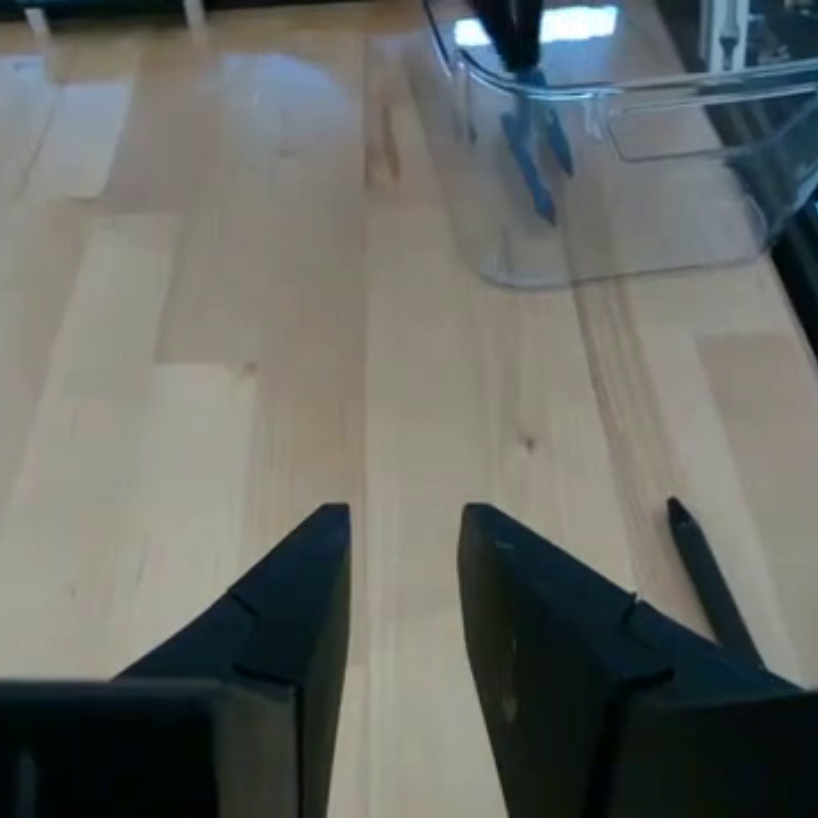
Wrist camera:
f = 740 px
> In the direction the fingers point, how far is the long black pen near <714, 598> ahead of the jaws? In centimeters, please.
About 11.8 centimeters.
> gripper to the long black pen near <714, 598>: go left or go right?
Right.
